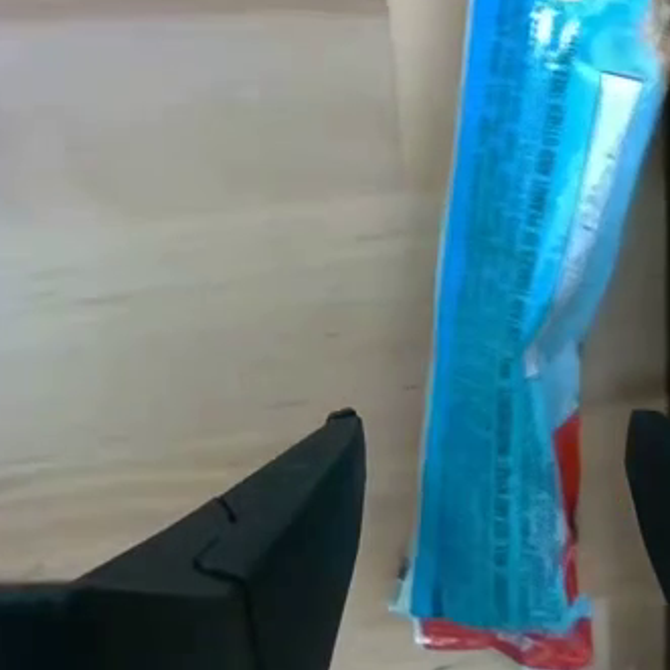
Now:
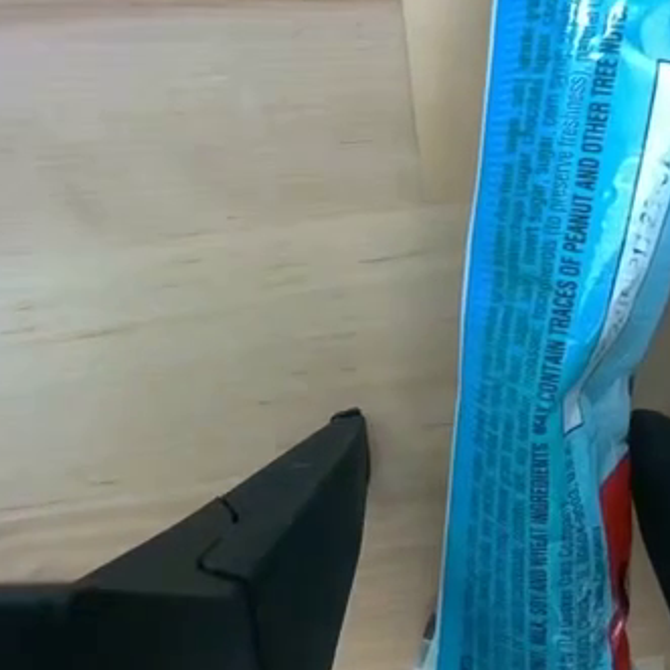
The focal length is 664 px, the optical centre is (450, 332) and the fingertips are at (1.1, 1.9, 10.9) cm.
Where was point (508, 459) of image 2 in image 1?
[477, 404]
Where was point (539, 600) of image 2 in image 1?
[502, 525]
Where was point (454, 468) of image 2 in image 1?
[430, 414]
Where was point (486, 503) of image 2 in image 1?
[457, 443]
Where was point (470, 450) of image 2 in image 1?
[444, 398]
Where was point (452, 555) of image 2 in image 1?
[427, 490]
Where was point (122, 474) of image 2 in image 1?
[125, 431]
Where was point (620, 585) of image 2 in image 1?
[570, 515]
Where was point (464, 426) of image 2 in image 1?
[439, 377]
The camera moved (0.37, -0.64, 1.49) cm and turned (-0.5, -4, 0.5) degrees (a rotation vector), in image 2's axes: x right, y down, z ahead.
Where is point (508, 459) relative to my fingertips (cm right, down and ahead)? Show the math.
Match in image 1: (477, 404)
Lens distortion: small
With the camera's turn undone = (477, 404) rotated by (0.5, 4, -0.5) degrees = (524, 398)
Disparity in y = 398 - 459 = -61 px
Pixels from centre = 398 - 332 = 66 px
Depth = (focal length · move down - pixels from centre · move ahead) / disparity = (664 · (-0.64) - 66 · 1.49) / (-61) = (-424.96 - 98.34) / (-61) = -523.3 / (-61) = 8.6 cm
Right of the camera = (x - centre x) · depth / focal length = (508 - 450) · 8.6 / 664 = 0.8 cm
Down from the camera = (y - centre y) · depth / focal length = (459 - 332) · 8.6 / 664 = 1.6 cm
Offset = (right, down, depth) - fingertips = (0.8, 1.6, 8.6) - (1.1, 1.9, 10.9) = (-0.3, -0.3, -2.3) cm
If I closed now, would that point be between the fingertips? maybe
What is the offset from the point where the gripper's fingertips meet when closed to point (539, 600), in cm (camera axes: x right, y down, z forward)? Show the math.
Match in image 1: (502, 525)
Lens distortion: small
With the camera's turn undone = (502, 525) rotated by (0.5, 4, -0.5) degrees = (550, 520)
Disparity in y = 520 - 600 = -80 px
Pixels from centre = 520 - 332 = 188 px
Depth = (focal length · move down - pixels from centre · move ahead) / disparity = (664 · (-0.64) - 188 · 1.49) / (-80) = (-424.96 - 280.12) / (-80) = -705.08 / (-80) = 8.8 cm
Right of the camera = (x - centre x) · depth / focal length = (539 - 450) · 8.8 / 664 = 1.2 cm
Down from the camera = (y - centre y) · depth / focal length = (600 - 332) · 8.8 / 664 = 3.6 cm
Offset = (right, down, depth) - fingertips = (1.2, 3.6, 8.8) - (1.1, 1.9, 10.9) = (0.1, 1.7, -2.1) cm
If I closed now, would that point be between the fingertips? maybe
